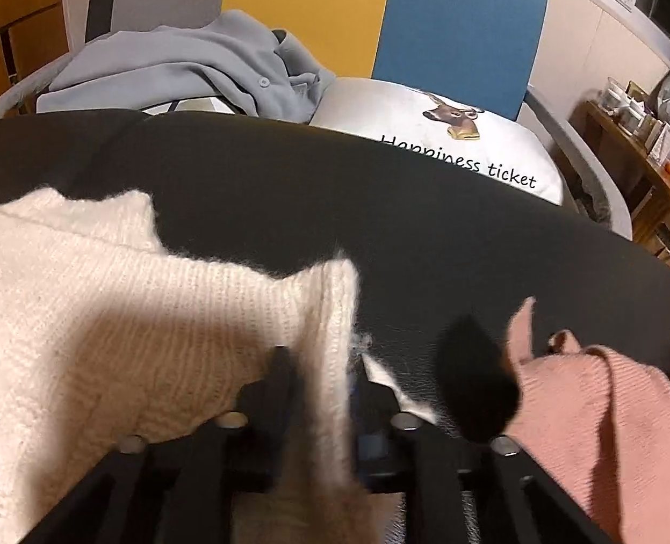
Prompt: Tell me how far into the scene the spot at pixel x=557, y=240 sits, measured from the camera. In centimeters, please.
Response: 25.0 cm

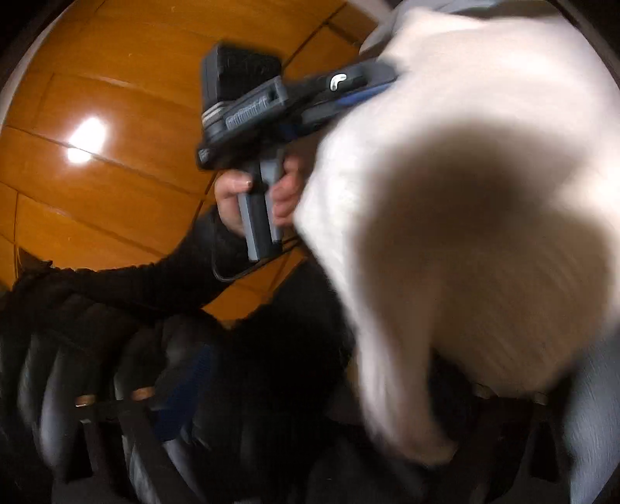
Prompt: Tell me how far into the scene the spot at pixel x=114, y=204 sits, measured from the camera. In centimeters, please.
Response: 90.6 cm

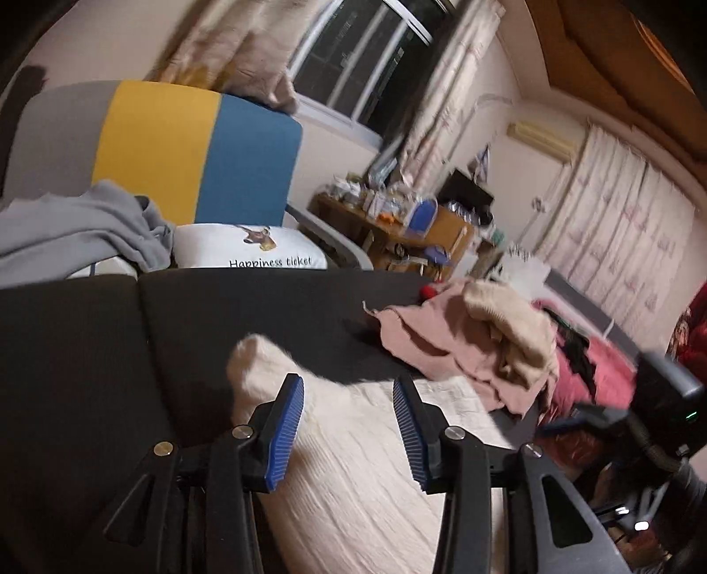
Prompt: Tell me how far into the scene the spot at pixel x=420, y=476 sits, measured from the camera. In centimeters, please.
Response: 7.0 cm

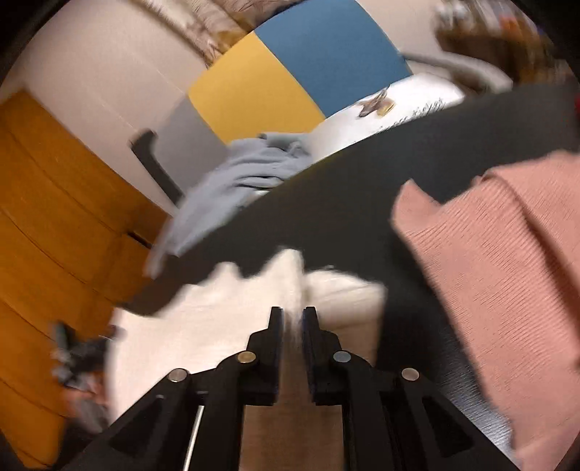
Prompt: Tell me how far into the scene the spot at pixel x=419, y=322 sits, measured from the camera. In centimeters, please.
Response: 11.6 cm

